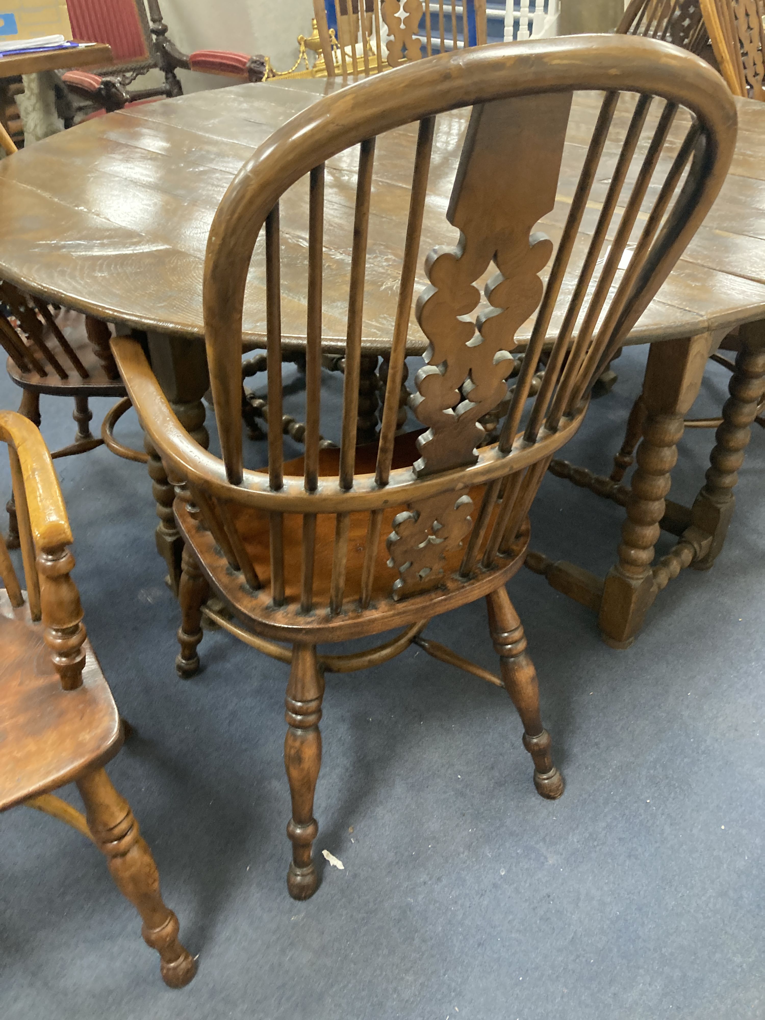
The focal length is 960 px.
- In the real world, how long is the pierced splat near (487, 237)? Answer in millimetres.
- 396 mm, roughly.
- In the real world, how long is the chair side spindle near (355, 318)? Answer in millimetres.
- 369 mm, roughly.
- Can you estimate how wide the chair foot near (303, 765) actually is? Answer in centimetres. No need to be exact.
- About 6 cm, judging by the image.
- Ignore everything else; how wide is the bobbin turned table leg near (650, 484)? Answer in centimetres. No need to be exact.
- 7 cm wide.
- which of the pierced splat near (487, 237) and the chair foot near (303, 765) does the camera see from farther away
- It's the chair foot.
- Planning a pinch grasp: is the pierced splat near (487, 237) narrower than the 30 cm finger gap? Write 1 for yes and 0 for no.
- 1
